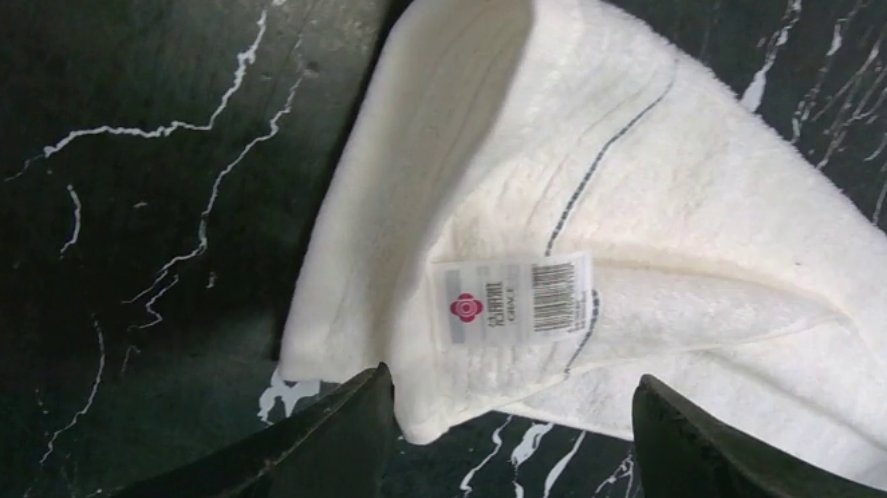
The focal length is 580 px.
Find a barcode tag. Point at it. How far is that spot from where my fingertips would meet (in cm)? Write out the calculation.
Where the fingertips would meet: pixel (508, 376), depth ~ 14.9 cm
Barcode tag: pixel (512, 303), depth ~ 17.9 cm
Ahead = object depth - fingertip depth = 17.9 - 14.9 = 3.0 cm
Right of the fingertips ~ 0.1 cm
Down from the fingertips ~ -1.9 cm
Total distance = sqrt(ahead**2 + right**2 + down**2) = sqrt(3.0**2 + 0.1**2 + (-1.9)**2) = 3.6 cm
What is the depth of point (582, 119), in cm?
17.3
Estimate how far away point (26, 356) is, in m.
0.135
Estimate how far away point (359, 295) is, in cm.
17.1
